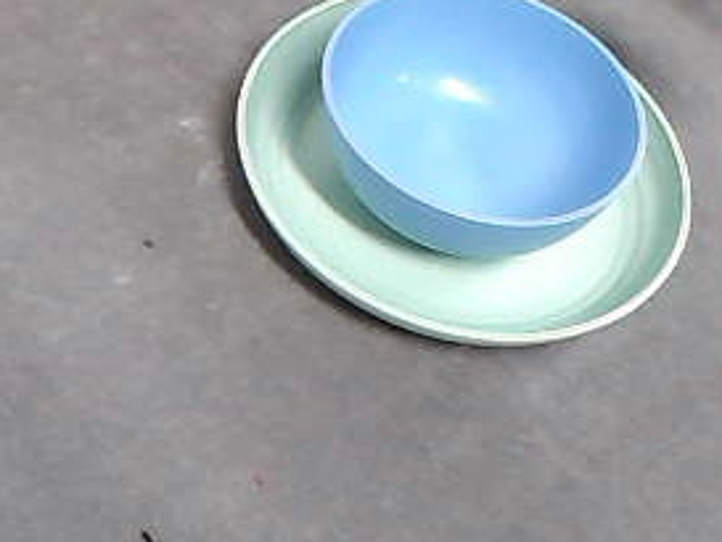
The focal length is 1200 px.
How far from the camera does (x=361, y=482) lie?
440 millimetres

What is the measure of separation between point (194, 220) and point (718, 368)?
0.22 metres

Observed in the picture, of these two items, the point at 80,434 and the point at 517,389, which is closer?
the point at 80,434

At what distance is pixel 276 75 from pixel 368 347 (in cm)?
13.4

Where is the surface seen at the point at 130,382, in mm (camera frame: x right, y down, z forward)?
(-84, 40, 445)

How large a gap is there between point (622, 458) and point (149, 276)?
0.20m

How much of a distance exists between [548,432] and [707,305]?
0.10 m

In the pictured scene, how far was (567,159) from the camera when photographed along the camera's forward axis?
1.701 ft

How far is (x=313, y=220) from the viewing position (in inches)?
19.40

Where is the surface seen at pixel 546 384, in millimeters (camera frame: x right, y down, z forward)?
(73, 45, 480)

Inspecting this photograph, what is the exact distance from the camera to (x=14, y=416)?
42.9 centimetres

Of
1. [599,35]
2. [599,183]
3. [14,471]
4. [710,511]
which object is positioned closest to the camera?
[14,471]

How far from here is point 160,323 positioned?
18.19 inches

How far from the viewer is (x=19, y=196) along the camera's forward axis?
483mm

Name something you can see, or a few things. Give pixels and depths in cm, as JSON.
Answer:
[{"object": "plate", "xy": [546, 292], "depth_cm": 49.9}, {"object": "bowl", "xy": [480, 115], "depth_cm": 54.1}]

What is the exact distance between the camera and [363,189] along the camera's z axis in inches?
18.86

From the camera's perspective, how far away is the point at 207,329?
1.523 feet

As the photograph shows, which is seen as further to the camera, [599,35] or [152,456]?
[599,35]
